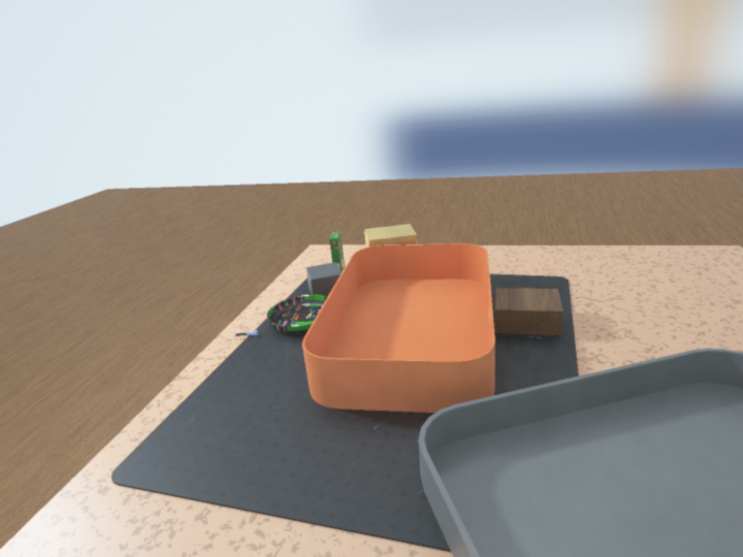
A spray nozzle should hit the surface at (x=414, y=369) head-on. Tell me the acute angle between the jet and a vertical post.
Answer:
90 deg
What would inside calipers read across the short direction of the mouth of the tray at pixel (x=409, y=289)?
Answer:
17.5 cm
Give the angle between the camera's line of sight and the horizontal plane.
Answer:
23 deg
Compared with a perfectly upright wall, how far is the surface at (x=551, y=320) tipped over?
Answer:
0 deg
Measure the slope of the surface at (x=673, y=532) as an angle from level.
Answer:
0 deg
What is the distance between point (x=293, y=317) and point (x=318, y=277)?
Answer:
6.7 cm
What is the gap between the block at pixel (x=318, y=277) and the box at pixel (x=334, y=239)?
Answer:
0.8 cm
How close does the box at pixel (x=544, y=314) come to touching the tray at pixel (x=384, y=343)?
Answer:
0.4 cm
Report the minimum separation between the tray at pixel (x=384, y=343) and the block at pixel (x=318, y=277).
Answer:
1.3 cm
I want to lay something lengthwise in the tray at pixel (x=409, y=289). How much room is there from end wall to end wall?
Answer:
28.9 cm
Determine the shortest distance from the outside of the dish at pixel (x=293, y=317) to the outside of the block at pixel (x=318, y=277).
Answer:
1.1 cm
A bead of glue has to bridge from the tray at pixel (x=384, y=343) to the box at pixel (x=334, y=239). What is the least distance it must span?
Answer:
4.0 cm
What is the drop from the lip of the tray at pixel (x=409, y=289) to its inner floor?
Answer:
5.2 cm
